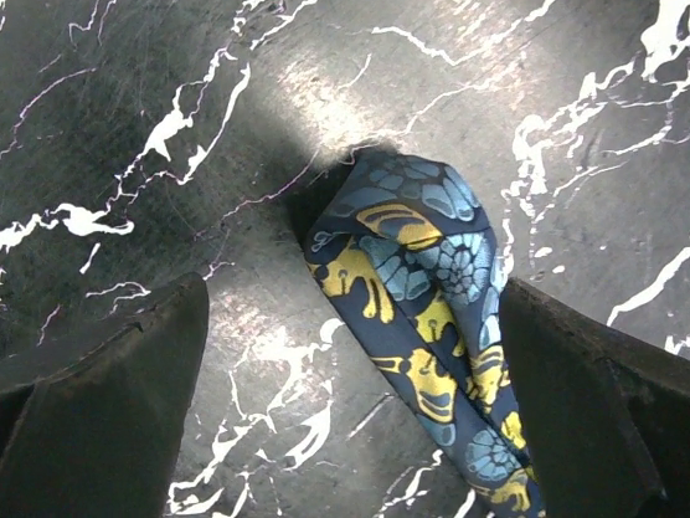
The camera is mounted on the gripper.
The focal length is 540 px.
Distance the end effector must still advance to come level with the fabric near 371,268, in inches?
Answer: It's 1.1 inches.
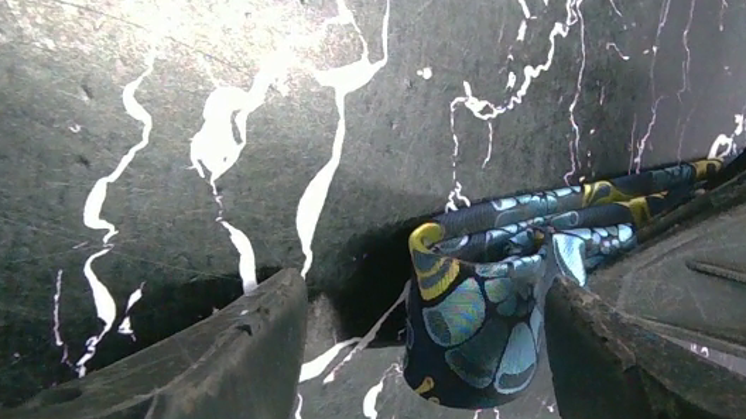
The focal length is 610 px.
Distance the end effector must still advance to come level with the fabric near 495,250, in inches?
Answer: It's 0.9 inches.
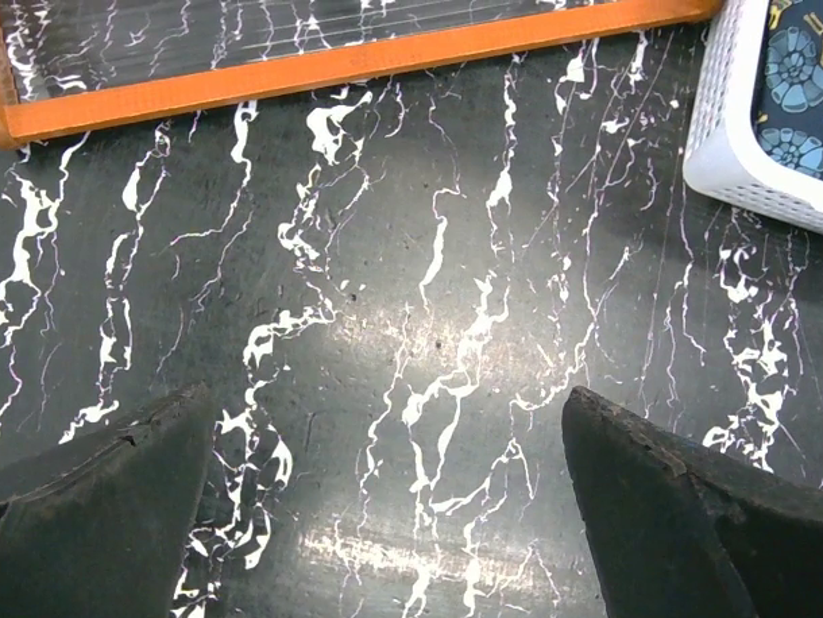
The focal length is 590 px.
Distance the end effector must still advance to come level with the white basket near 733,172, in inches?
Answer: It's 8.2 inches.
